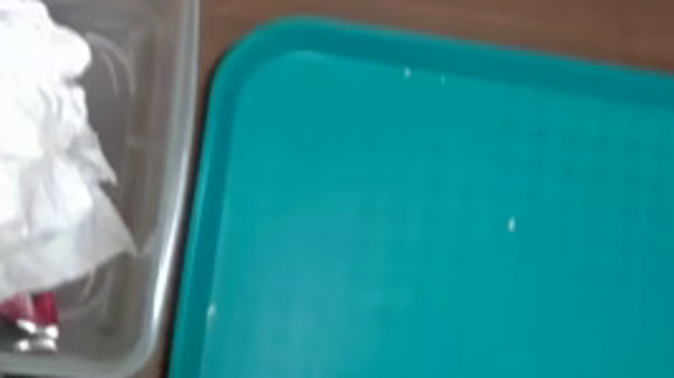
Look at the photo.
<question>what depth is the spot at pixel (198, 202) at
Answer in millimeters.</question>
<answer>409mm.</answer>
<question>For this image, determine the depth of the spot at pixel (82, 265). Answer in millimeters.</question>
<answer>The spot at pixel (82, 265) sits about 378mm away.</answer>
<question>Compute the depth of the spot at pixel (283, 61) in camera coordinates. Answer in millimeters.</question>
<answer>Around 440mm.</answer>
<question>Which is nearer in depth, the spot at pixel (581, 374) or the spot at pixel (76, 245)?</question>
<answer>The spot at pixel (76, 245), by the look of it.</answer>
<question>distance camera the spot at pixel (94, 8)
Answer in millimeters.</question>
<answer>Maybe 408mm.</answer>
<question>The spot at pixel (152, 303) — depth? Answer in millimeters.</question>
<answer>I'd estimate 328mm.</answer>
